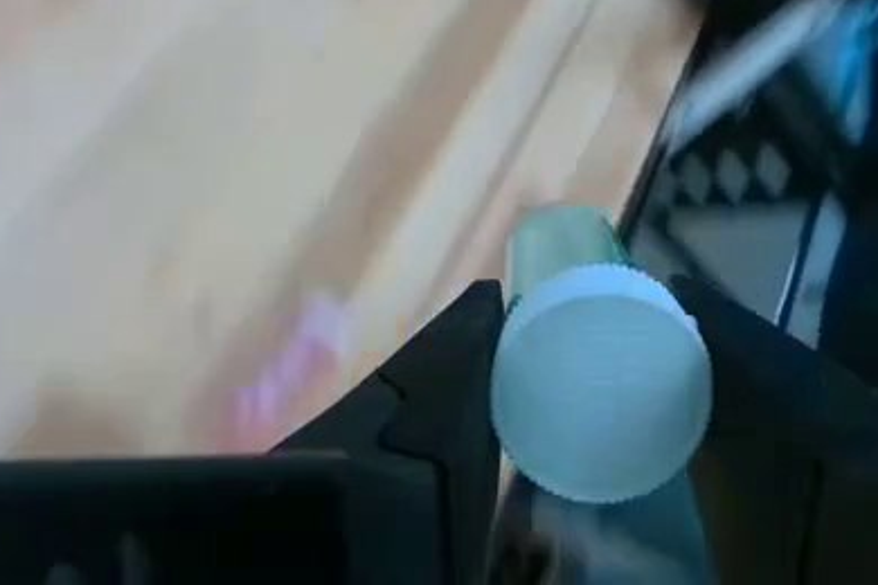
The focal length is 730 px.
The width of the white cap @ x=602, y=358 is 23 millimetres.
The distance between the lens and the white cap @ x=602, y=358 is 76 millimetres.
